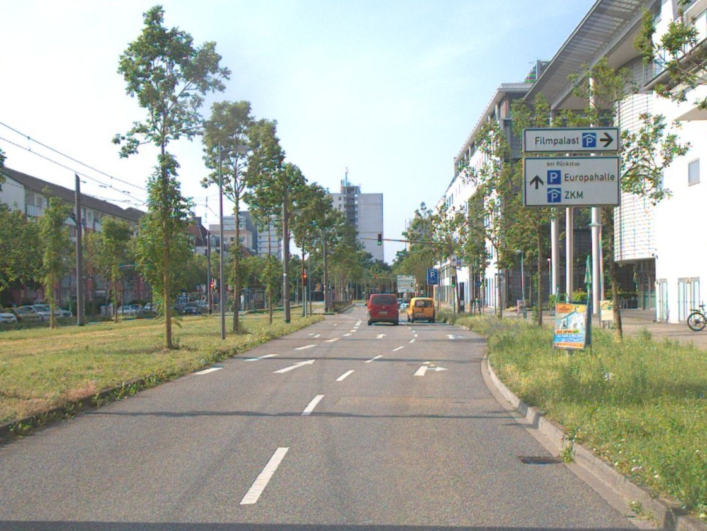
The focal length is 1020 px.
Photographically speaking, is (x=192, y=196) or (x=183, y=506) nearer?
(x=183, y=506)

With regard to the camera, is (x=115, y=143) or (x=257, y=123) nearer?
(x=115, y=143)

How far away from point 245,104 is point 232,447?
100ft

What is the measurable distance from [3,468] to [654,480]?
18.8 ft

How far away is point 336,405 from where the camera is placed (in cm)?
1486

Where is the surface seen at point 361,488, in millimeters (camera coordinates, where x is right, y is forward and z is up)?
(70, 8372, -1755)

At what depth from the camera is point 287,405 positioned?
1477 cm

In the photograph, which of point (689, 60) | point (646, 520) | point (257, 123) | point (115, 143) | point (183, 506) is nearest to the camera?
point (646, 520)

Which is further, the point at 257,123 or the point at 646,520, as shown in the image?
the point at 257,123

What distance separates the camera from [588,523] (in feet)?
23.0

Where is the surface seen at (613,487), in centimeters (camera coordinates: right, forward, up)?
(219, 840, -178)

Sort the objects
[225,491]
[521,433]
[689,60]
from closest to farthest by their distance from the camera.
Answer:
[225,491] < [521,433] < [689,60]

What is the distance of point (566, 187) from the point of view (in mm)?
21025

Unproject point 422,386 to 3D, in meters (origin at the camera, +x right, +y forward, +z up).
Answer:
(1.24, 18.21, -2.08)

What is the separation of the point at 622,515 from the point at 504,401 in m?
8.48

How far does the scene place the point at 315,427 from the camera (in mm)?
12334

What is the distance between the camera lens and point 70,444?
1088 cm

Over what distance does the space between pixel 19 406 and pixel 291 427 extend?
11.2ft

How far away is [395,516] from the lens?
7205 mm

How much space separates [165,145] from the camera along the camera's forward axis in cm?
2687

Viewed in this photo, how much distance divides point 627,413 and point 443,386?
7.13m

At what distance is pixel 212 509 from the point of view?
749cm

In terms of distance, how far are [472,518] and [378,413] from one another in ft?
22.2
